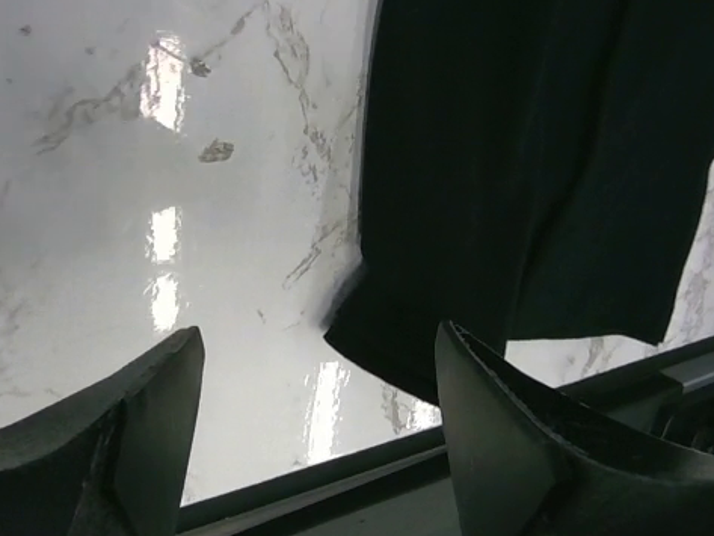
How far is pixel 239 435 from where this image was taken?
0.227 meters

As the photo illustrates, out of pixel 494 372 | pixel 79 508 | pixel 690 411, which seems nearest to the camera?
pixel 79 508

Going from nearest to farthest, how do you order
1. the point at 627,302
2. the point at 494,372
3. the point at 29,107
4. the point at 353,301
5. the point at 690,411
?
the point at 494,372
the point at 29,107
the point at 353,301
the point at 627,302
the point at 690,411

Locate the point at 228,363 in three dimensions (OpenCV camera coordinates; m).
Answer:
(-0.046, 0.034, 0.210)

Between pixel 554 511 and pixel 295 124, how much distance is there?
0.143 meters

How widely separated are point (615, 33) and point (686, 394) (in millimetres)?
312

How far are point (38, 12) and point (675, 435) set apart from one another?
1.623 ft

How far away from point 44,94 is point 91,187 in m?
0.027

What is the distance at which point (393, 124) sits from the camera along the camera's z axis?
0.671 feet

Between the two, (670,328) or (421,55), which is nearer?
(421,55)

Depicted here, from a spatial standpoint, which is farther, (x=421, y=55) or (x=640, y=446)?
(x=421, y=55)

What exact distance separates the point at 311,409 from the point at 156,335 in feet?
0.263

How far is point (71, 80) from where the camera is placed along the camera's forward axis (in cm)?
14.7

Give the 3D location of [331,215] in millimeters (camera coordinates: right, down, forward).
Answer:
(-9, -19, 210)

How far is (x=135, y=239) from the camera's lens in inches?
6.80

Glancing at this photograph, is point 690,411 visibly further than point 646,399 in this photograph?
Yes

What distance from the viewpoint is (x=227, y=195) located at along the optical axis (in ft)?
0.604

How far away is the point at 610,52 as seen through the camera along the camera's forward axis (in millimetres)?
247

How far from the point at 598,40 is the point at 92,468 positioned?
243 millimetres

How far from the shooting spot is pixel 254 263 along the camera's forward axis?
20.0 centimetres

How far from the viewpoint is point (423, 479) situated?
31.0cm

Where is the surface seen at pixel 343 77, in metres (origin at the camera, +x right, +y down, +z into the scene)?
(-0.005, -0.061, 0.191)

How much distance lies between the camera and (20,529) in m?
0.059
